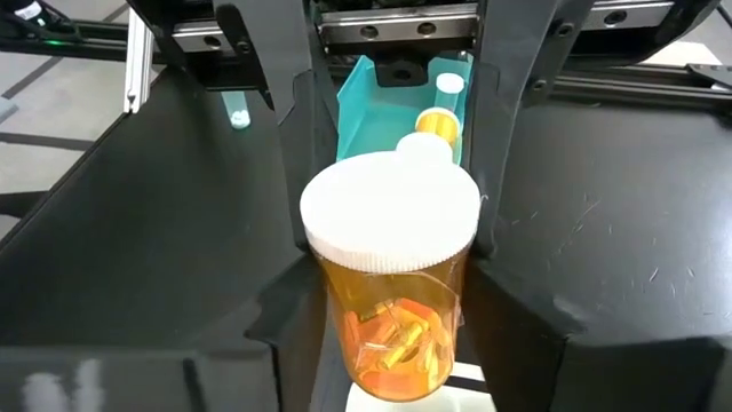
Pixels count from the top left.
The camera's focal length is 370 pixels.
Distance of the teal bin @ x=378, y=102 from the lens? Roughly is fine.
17 inches.

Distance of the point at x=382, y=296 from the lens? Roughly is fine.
3 inches.

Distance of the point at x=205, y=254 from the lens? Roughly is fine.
12 inches.

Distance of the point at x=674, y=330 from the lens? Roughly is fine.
11 inches.

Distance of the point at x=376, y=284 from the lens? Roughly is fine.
3 inches.

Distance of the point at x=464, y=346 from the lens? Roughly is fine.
10 inches.

